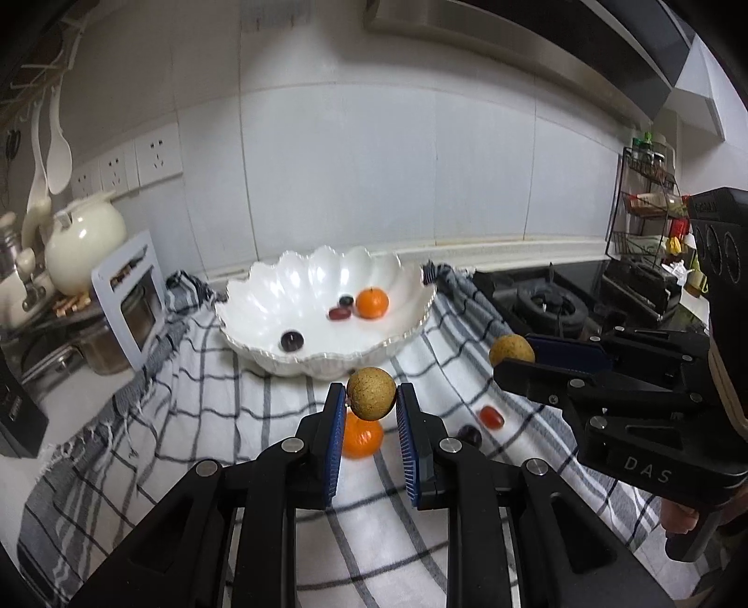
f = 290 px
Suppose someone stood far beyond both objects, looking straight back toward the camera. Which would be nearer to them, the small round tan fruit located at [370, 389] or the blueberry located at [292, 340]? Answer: the blueberry
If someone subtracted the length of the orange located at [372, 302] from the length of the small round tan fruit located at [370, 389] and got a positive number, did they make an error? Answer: yes
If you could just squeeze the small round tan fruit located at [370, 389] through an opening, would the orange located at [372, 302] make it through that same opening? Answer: no
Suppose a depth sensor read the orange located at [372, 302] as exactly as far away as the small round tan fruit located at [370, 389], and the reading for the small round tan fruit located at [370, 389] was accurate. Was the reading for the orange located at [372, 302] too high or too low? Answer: too low
